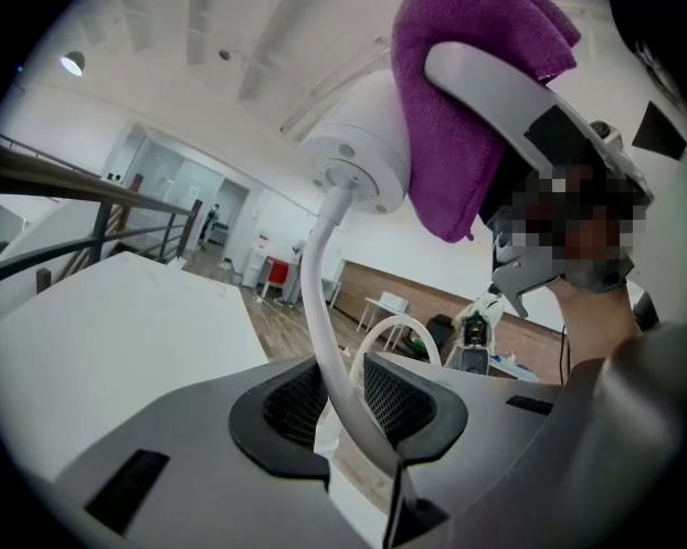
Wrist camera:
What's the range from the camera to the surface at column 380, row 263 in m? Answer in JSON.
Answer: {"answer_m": 3.94}
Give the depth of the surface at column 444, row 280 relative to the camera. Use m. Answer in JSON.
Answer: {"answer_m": 2.91}
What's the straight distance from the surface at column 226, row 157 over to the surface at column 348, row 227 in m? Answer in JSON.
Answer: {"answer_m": 3.53}
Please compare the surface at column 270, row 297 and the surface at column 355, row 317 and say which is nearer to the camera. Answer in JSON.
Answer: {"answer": "surface at column 270, row 297"}
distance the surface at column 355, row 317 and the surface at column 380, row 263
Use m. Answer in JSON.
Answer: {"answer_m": 1.50}
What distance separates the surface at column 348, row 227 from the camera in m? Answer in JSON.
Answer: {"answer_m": 4.78}
